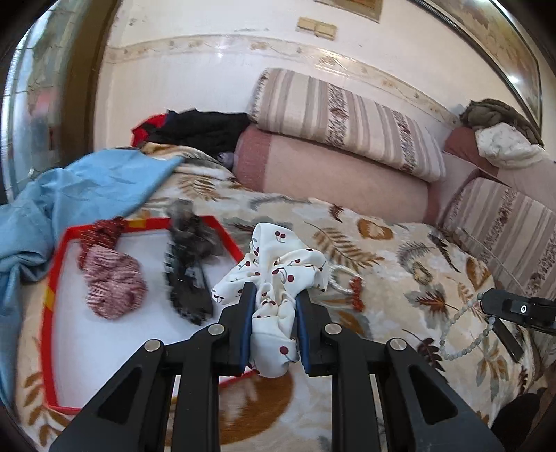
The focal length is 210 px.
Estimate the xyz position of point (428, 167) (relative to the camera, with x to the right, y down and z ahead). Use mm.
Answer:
(535, -233, 590)

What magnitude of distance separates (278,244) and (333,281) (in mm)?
224

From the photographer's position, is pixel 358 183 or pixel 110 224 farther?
pixel 358 183

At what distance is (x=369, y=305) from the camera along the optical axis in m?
0.296

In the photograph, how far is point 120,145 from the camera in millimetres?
844

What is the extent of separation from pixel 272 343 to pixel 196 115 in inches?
32.92

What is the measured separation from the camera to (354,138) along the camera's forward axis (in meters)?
0.562

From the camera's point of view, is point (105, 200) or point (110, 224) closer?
point (110, 224)

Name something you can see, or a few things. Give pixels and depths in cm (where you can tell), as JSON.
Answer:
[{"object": "white cherry-print scrunchie", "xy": [278, 264], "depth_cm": 11.8}, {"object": "pink knitted scrunchie", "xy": [114, 285], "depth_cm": 16.4}, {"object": "red-rimmed white tray", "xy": [52, 277]}, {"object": "dark furry hair clip", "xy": [189, 257], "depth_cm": 23.4}]

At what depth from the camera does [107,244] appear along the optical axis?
0.210m

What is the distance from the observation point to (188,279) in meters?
0.211

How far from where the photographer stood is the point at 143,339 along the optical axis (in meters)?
0.159

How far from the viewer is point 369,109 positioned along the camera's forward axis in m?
0.625

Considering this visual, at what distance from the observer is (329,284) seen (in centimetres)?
31.8

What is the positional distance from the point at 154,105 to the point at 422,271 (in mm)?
1197

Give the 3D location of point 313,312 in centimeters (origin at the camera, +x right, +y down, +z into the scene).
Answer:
(1.7, 3.5, 9.0)

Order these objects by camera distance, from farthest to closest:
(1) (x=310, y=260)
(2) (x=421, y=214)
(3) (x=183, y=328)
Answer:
(2) (x=421, y=214) > (3) (x=183, y=328) > (1) (x=310, y=260)

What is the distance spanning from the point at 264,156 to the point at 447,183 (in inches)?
30.65
